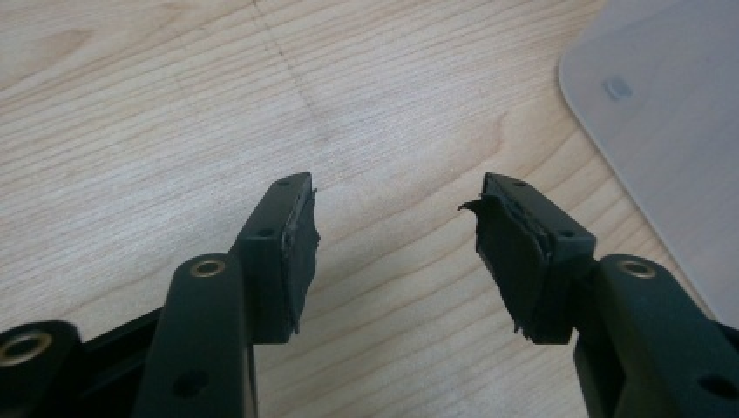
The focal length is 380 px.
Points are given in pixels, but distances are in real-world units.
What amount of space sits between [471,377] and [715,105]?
16.7 centimetres

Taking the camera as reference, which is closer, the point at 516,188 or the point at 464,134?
the point at 516,188

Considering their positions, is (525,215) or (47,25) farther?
(47,25)

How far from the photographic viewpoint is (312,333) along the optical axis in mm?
120

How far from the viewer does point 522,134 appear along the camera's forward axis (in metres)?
0.153

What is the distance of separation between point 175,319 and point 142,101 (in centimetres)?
10.7

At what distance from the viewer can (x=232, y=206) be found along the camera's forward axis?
0.129 m

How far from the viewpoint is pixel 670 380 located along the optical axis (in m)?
0.049

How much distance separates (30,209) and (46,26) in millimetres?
71

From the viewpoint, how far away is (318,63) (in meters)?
0.150

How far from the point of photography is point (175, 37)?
0.476ft

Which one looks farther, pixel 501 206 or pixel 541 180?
pixel 541 180

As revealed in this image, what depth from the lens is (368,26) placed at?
0.158 meters

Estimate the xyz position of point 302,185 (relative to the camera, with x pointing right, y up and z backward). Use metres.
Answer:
(-0.017, 0.006, -0.101)

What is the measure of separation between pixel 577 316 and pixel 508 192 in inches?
1.30

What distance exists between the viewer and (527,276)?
3.23 inches

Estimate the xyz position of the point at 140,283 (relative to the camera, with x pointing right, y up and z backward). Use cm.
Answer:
(-7.1, -2.4, -11.8)

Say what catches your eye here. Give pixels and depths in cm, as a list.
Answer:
- box (671, 131): 16.3 cm
